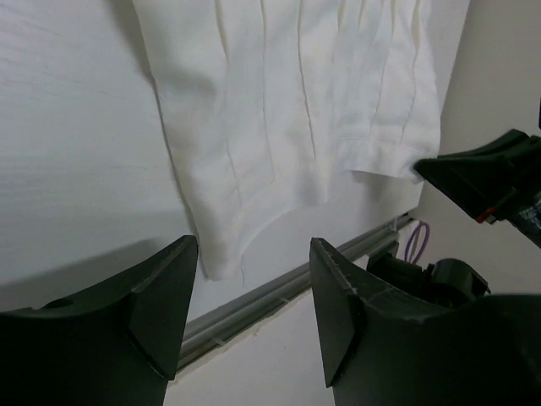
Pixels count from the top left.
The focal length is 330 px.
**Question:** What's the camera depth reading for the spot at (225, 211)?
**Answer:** 184 mm

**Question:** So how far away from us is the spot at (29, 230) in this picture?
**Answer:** 110 mm

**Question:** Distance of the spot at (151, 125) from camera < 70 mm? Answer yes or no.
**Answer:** no

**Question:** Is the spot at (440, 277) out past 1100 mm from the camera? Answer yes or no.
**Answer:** no

